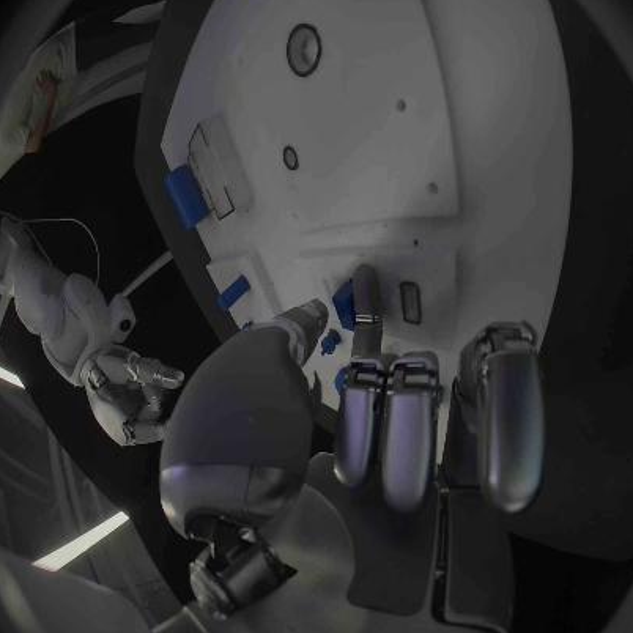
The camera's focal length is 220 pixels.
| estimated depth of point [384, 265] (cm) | 11.5 |
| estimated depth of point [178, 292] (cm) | 112.9 |
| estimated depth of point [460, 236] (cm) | 8.6 |
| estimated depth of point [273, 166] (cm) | 12.8 |
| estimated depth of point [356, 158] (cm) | 9.2 |
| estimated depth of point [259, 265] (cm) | 21.4 |
